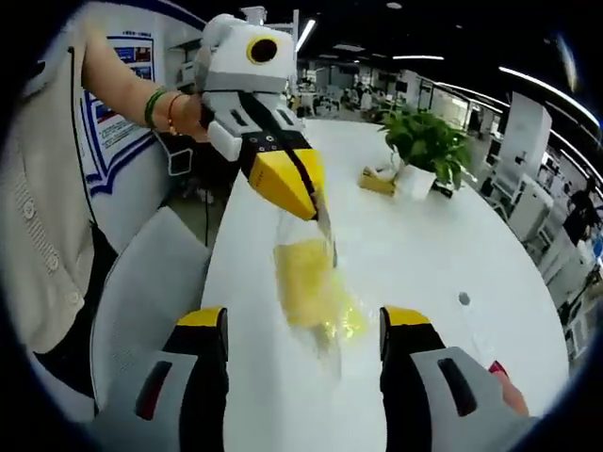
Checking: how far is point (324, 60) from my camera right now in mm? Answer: approx. 4148 mm
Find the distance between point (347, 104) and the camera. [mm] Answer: approx. 5027 mm
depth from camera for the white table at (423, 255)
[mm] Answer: approx. 457 mm
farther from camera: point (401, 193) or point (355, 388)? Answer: point (401, 193)
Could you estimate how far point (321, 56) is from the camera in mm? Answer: approx. 4039 mm
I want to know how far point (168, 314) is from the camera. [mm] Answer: approx. 292 mm
